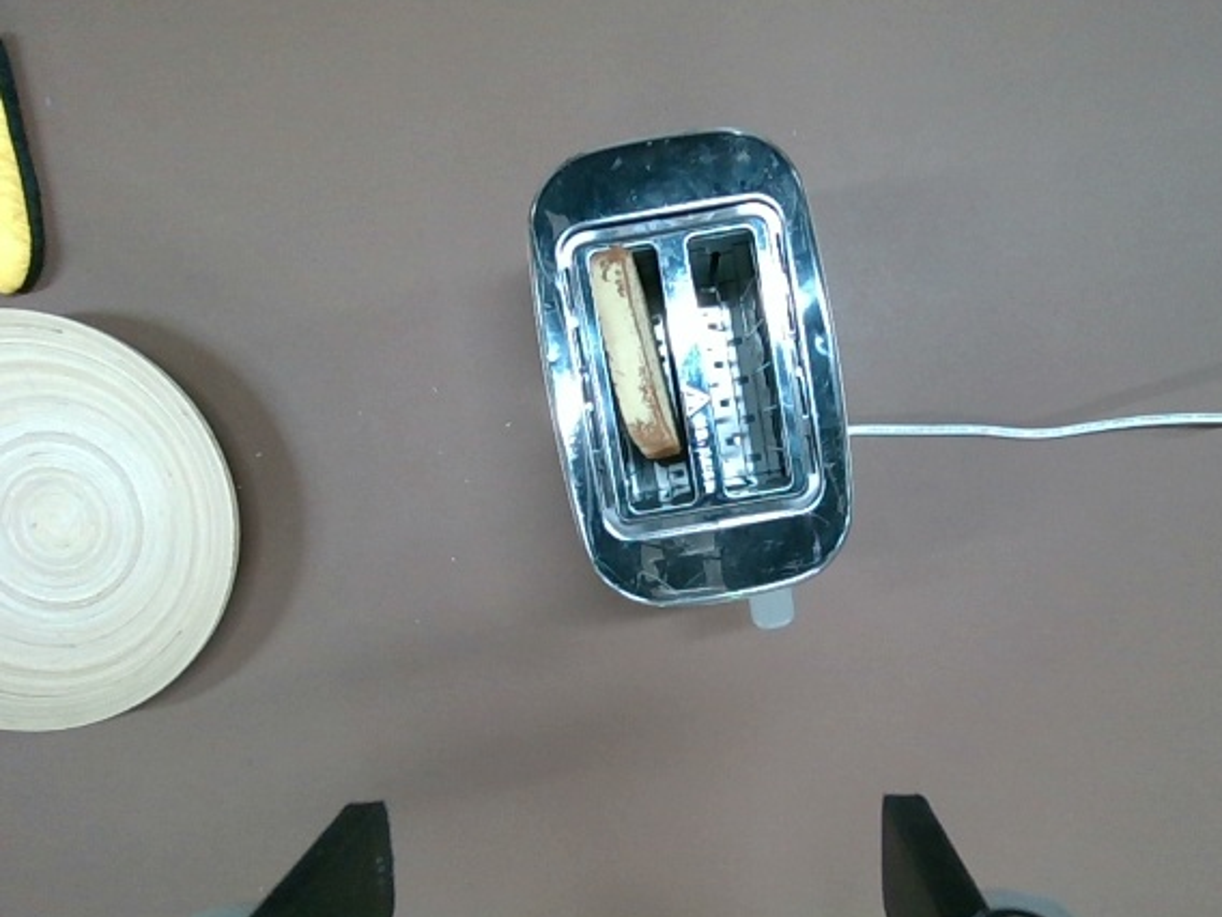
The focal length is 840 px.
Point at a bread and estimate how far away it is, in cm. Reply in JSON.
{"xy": [637, 382], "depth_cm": 42.2}
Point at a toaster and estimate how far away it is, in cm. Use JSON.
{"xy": [691, 369], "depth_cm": 44.2}
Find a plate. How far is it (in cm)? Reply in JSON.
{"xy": [97, 543], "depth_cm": 61.8}
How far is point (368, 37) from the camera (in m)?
0.598
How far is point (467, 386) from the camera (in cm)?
62.1
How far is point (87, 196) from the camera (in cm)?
60.8
